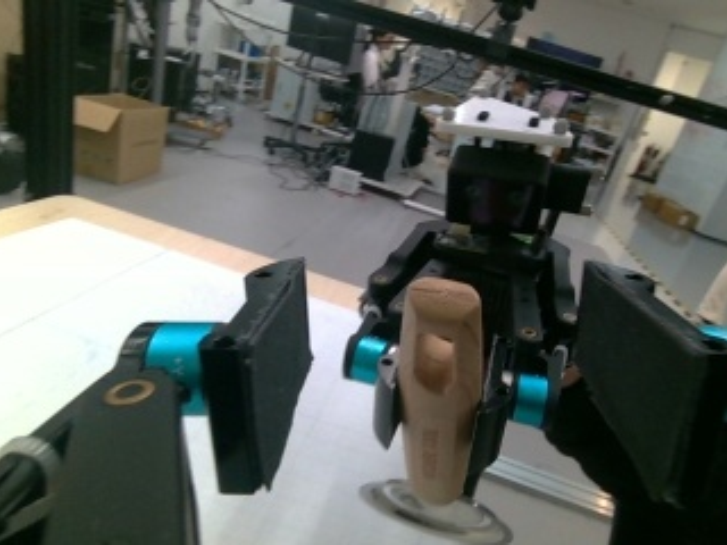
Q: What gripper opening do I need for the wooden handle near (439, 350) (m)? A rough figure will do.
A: 0.02 m
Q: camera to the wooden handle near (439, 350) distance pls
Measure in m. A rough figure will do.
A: 0.12 m
